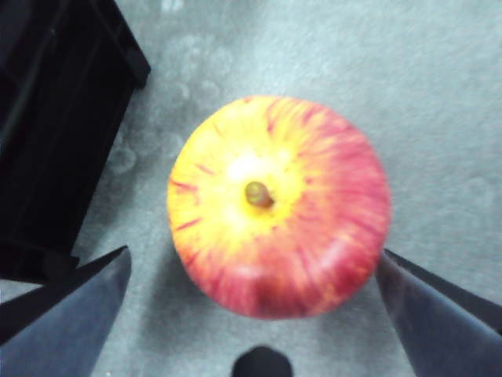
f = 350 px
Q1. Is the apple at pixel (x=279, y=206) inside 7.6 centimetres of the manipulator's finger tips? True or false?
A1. True

